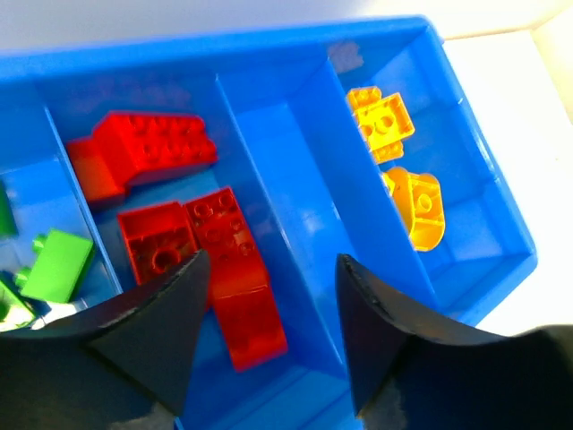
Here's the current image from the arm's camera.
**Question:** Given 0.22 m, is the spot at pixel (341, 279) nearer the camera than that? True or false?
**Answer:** True

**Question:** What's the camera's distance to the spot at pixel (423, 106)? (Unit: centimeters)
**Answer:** I'd estimate 27.3 cm.

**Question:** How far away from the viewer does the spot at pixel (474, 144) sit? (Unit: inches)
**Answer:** 9.9 in, roughly.

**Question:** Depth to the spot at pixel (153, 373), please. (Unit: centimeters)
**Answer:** It's about 10.2 cm away.

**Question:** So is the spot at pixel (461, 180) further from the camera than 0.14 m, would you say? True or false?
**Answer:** True

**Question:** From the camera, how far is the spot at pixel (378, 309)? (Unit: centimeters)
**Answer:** Roughly 9.8 cm from the viewpoint.

